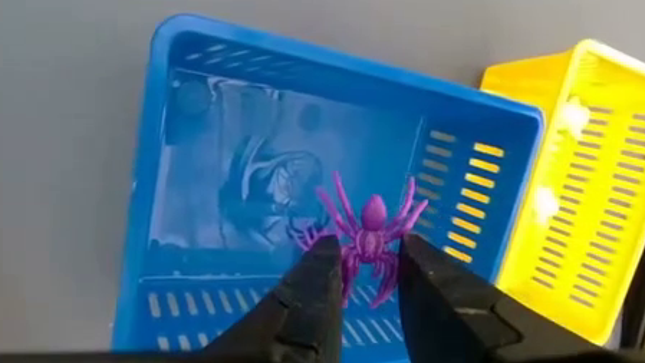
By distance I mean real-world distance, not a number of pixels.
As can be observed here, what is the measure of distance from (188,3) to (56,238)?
97 millimetres

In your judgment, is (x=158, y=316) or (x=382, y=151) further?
(x=382, y=151)

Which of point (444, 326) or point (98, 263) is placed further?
point (98, 263)

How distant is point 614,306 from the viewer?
267 mm

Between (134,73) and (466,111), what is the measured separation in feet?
0.409

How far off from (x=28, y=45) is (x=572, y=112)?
0.873ft

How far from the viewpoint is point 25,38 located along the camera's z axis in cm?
14.6

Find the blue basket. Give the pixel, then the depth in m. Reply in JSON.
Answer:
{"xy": [282, 203], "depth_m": 0.204}

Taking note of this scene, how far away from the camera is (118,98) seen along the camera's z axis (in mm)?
164

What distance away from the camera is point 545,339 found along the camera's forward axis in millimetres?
61

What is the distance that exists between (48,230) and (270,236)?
8.6cm

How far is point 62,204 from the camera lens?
6.45 inches

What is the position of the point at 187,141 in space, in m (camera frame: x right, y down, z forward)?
(-0.051, -0.015, 0.178)

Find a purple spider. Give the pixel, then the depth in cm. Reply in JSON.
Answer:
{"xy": [367, 234], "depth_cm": 10.0}

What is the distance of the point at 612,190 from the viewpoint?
10.66 inches

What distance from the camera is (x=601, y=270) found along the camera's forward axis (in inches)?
10.75

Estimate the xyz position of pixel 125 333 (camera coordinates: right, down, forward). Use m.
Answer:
(-0.054, 0.042, 0.127)

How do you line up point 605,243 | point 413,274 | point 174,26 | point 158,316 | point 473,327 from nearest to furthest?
point 473,327 → point 413,274 → point 174,26 → point 158,316 → point 605,243

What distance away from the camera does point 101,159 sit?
0.545 ft
